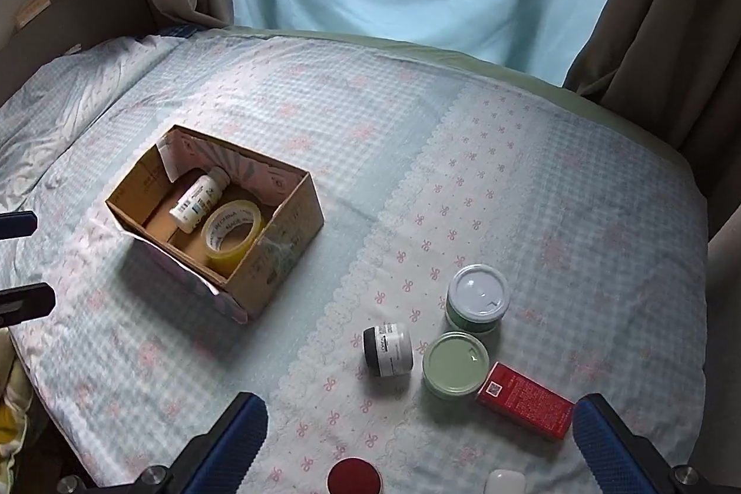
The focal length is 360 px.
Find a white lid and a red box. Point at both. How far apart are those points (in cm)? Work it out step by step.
White lid: pixel (477, 292), depth ≈ 38.4 cm
Red box: pixel (510, 393), depth ≈ 35.0 cm
Offset across the image ≈ 10.7 cm
Depth offset = 38.4 − 35.0 = 3.4 cm
Distance = √(offset across the image² + depth offset²) = √(10.7² + 3.4²) = 11.2 cm
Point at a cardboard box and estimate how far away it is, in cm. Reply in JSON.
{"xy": [169, 167], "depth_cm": 46.8}
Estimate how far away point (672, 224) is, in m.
0.494
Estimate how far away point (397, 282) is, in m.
0.444
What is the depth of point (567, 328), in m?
0.415
